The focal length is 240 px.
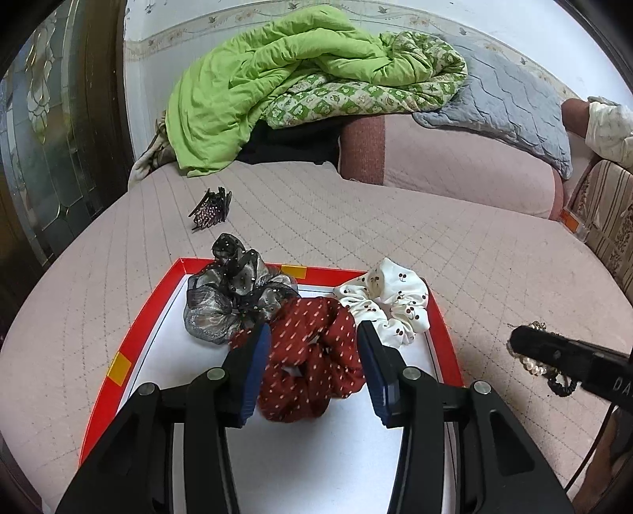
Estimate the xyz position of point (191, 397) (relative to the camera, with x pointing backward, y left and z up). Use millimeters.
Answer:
(-63, 40, -43)

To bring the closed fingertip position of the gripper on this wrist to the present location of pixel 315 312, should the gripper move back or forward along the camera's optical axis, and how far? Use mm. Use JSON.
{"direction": "forward", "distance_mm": 28}

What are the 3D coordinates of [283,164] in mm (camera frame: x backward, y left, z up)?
(-536, 74, 237)

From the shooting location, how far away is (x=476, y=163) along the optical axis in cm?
49.4

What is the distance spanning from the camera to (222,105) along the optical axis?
0.439 meters

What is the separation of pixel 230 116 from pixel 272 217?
1.005 ft

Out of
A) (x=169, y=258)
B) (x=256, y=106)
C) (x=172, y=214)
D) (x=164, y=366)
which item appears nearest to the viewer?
(x=164, y=366)

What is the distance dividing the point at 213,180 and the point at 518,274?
0.616 m

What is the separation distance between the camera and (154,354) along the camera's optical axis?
0.555 ft

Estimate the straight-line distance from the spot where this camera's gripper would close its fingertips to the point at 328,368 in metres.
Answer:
0.035

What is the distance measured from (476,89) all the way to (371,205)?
1.604 ft

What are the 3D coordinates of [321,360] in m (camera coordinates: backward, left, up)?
(-0.144, -0.005, -0.060)

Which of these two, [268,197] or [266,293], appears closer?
[266,293]

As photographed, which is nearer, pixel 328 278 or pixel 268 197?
pixel 328 278

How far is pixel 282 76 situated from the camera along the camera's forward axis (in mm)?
481

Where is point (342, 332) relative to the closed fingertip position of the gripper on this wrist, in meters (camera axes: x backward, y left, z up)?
(-0.027, -0.019, -0.011)

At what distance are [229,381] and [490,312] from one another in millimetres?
296

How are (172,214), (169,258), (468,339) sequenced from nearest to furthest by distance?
(468,339) → (169,258) → (172,214)

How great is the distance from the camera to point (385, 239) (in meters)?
0.345

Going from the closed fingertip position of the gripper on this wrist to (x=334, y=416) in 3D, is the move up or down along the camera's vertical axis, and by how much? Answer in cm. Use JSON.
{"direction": "down", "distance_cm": 7.2}

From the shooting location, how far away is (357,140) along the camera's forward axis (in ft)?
1.733

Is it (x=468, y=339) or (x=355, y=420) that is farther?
(x=468, y=339)

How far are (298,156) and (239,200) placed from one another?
0.777 feet

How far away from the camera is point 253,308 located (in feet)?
0.564

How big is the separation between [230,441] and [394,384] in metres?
0.127

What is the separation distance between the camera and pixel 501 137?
0.471 m

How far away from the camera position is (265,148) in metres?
0.544
